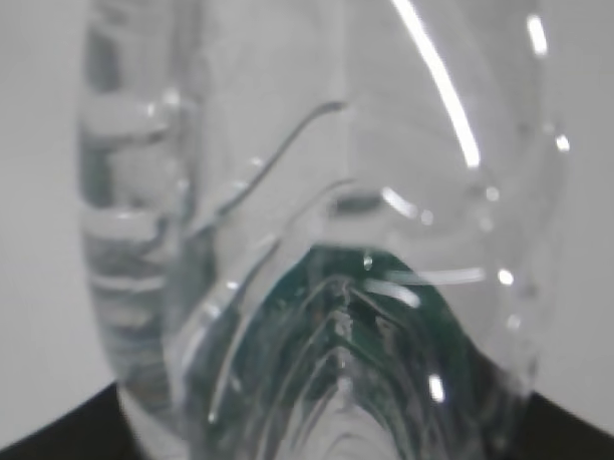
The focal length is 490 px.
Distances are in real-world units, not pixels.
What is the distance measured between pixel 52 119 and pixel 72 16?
8.0 cm

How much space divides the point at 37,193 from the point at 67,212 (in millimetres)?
35

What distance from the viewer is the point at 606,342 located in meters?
0.290

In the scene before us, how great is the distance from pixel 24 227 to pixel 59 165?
55mm

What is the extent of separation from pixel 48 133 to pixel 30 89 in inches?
1.37

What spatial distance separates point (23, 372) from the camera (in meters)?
0.384

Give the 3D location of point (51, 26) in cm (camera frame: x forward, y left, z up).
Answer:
(35.6, 18.4, 14.7)

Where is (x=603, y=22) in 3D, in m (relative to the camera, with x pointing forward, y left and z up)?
(0.287, -0.175, 0.123)

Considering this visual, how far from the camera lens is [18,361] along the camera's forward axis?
0.378 meters

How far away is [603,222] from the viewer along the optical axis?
11.42 inches

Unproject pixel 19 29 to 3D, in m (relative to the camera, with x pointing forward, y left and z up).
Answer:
(0.331, 0.193, 0.135)

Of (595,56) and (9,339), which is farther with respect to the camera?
(9,339)

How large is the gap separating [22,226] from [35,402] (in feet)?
0.473

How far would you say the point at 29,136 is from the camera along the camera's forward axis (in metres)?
0.354

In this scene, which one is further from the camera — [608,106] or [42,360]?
[42,360]

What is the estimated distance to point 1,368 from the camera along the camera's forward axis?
364 mm

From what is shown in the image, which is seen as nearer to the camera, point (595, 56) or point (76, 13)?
point (595, 56)

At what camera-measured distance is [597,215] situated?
0.957 feet

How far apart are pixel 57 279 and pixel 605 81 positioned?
414mm

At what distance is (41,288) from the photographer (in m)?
0.389

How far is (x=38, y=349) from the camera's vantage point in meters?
0.395
